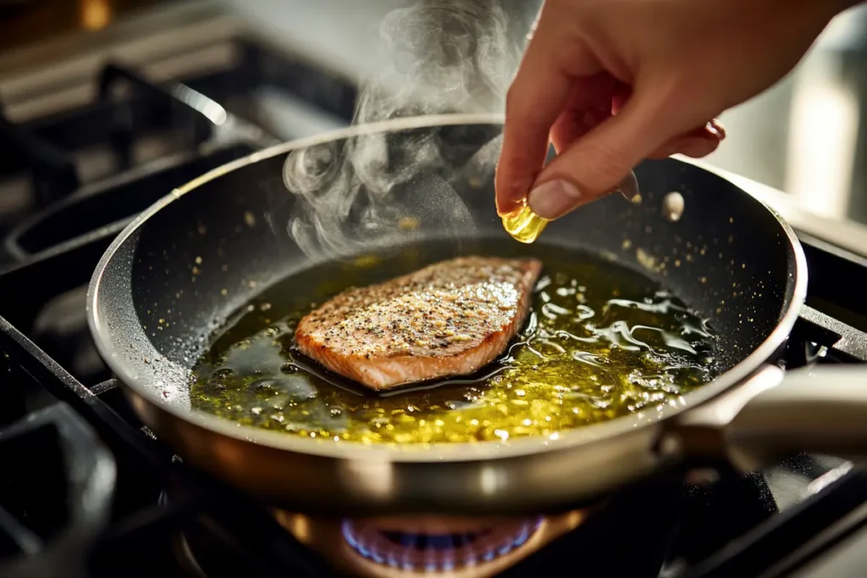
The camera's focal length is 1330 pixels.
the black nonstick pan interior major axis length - 31 cm
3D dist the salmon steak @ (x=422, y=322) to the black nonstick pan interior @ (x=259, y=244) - 11 cm
